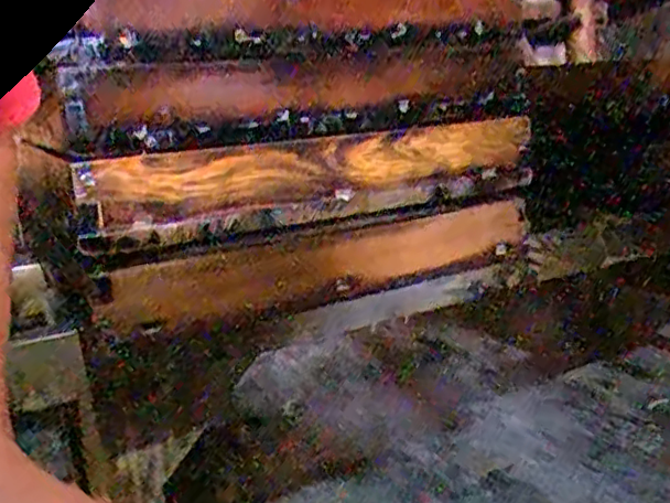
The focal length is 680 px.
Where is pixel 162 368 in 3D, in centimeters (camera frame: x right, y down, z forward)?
(-17.0, 11.6, 66.6)

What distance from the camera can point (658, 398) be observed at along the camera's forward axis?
3.077ft

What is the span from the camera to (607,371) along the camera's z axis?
0.960m

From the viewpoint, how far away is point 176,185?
657 mm

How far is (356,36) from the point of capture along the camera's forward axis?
2.323ft

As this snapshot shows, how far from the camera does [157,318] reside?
26.13 inches

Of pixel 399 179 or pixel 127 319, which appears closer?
pixel 127 319

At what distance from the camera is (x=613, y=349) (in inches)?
37.00

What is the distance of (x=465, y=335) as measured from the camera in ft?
3.366

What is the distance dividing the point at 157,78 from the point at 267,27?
12.5 centimetres

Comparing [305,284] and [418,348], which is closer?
[305,284]

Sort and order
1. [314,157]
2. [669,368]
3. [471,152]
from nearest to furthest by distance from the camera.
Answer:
[314,157] → [471,152] → [669,368]

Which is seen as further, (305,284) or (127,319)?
(305,284)

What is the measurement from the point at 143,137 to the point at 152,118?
20 millimetres

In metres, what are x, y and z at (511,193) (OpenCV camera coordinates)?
(0.228, -0.075, 0.873)

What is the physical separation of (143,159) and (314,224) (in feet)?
0.638

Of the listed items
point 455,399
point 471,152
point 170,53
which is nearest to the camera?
point 170,53

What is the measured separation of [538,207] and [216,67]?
460 mm

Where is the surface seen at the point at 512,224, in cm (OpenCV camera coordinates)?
(23.8, -3.6, 90.4)

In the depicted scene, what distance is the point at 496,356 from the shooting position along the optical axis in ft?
3.362

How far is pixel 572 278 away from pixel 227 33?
57.2 centimetres

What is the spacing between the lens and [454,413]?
1.023 meters

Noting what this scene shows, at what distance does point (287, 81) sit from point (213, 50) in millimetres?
82
